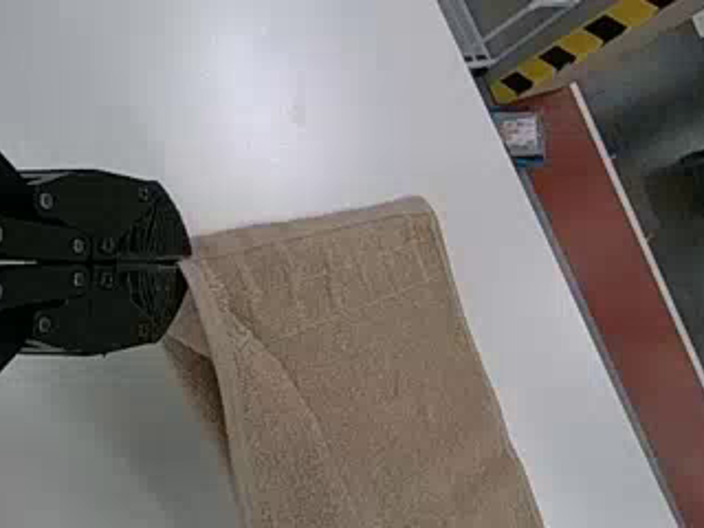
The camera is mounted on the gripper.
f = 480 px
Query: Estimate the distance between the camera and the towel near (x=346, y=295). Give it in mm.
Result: It's about 320 mm away.
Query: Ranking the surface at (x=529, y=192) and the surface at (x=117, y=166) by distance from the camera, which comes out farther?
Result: The surface at (x=529, y=192), by depth.
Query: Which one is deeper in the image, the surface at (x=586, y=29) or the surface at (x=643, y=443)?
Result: Probably the surface at (x=643, y=443).
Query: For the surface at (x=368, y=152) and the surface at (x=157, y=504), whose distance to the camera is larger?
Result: The surface at (x=368, y=152), it's more distant.
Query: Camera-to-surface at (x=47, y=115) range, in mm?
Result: About 243 mm.
